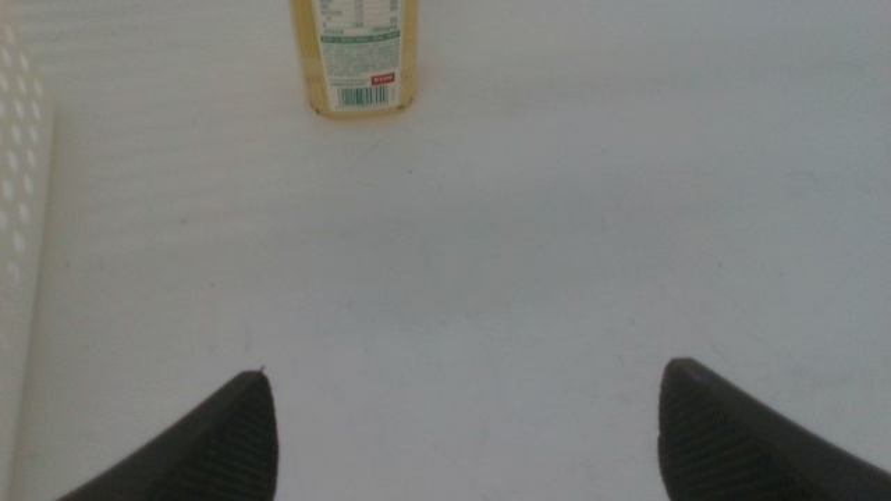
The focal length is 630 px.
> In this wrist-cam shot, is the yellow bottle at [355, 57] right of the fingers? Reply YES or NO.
NO
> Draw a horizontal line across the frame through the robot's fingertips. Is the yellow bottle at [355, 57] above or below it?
above
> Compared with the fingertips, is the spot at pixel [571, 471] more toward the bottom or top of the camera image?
bottom
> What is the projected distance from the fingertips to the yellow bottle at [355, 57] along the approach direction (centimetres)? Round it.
21 cm
